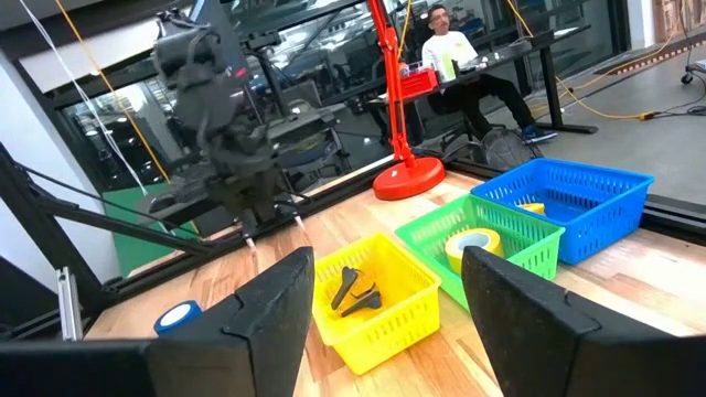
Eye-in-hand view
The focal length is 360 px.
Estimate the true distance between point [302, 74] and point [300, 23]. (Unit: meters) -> About 0.441 m.
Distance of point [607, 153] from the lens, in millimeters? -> About 2226 mm.
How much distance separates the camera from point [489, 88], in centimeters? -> About 253.1 cm.
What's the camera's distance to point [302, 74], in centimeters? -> About 334.3 cm.
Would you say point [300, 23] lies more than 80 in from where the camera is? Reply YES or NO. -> YES.
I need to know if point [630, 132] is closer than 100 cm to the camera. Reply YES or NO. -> NO.
